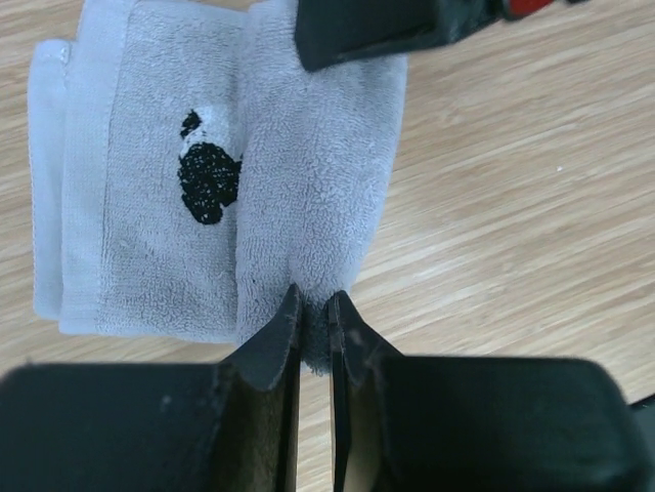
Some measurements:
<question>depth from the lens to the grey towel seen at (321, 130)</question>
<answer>about 13.3 cm</answer>
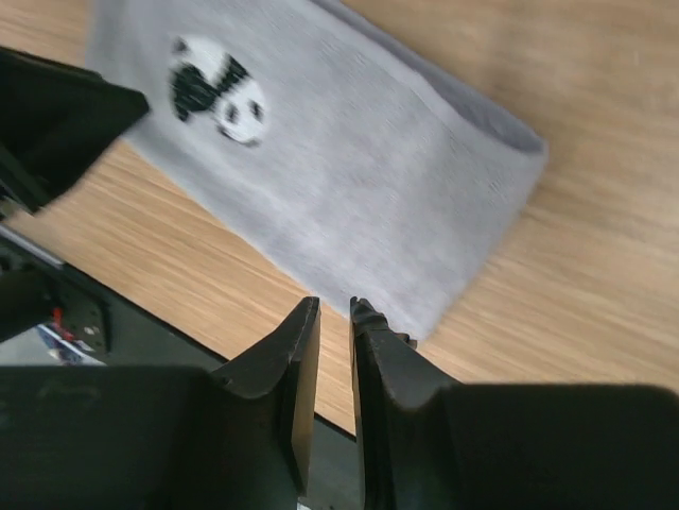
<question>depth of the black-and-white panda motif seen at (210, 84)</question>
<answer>about 22.6 cm</answer>
